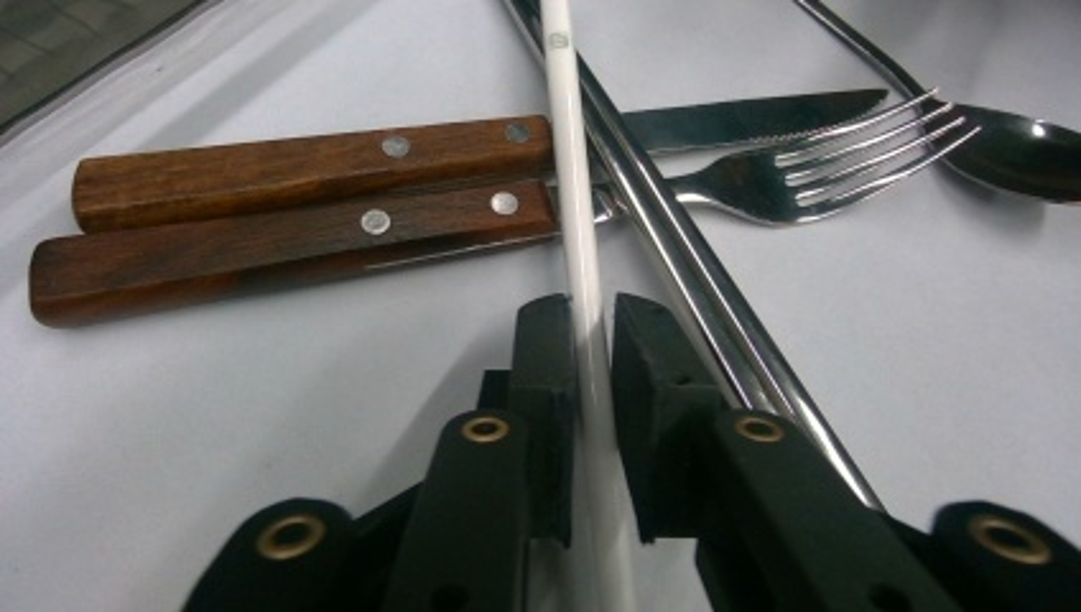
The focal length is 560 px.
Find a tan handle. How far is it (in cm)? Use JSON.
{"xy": [110, 274], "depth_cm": 10.0}
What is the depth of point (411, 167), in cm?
11.8
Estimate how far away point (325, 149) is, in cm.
11.6
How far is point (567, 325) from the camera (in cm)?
9.0
